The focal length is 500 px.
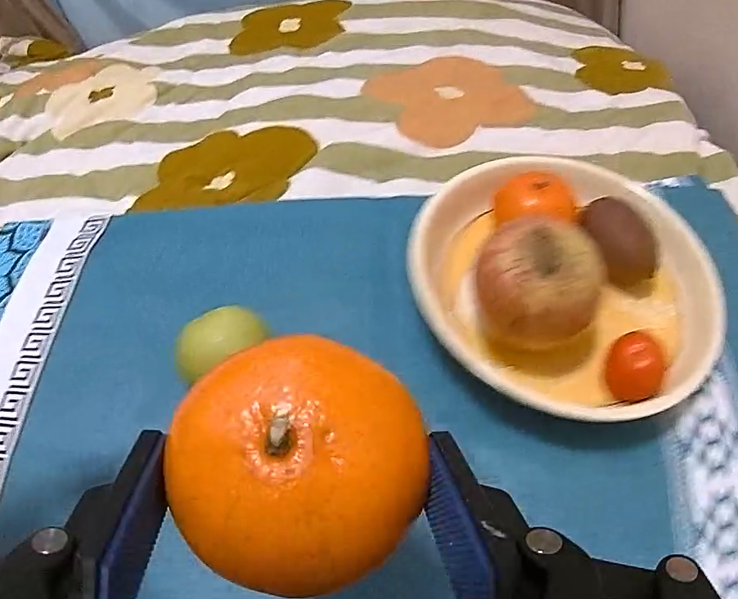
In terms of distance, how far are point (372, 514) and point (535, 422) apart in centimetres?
19.0

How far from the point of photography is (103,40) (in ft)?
4.428

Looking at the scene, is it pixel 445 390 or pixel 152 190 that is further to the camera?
pixel 152 190

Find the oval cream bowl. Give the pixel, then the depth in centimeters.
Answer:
(700, 279), 27.3 centimeters

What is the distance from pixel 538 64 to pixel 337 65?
392mm

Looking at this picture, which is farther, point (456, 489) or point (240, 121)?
point (240, 121)

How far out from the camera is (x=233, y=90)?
873 millimetres

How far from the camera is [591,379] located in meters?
0.262

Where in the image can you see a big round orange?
(295,463)

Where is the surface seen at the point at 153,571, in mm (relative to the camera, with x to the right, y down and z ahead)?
(-105, 139, 210)

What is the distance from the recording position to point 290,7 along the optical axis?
1.065m

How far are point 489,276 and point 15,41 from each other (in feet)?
5.850

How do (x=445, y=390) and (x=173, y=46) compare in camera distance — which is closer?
(x=445, y=390)

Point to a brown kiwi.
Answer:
(623, 239)

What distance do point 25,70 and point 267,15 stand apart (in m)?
0.700

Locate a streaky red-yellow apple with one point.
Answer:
[537,279]

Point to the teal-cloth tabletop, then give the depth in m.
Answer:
(291, 264), 0.337 m

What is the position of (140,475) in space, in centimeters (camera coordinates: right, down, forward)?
(-4.5, 3.5, 8.8)

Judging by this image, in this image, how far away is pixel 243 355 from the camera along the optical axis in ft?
0.353

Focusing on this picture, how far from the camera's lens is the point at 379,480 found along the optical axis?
9.1 cm

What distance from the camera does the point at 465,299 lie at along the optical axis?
0.300 m

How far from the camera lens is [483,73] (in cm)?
84.0
